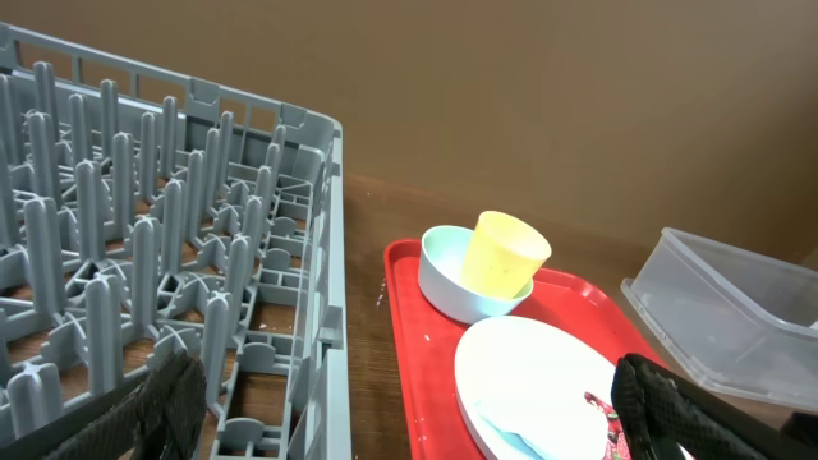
[request] Is the yellow cup over 3 cm wide?
[reply] Yes
[request] If the yellow cup located at [509, 249] marks the destination, how far should the bowl located at [458, 302] travel left/right, up/down and forward/back as the camera sees it? No need to be exact.
[reply] 4 cm to the right; 5 cm up; 1 cm back
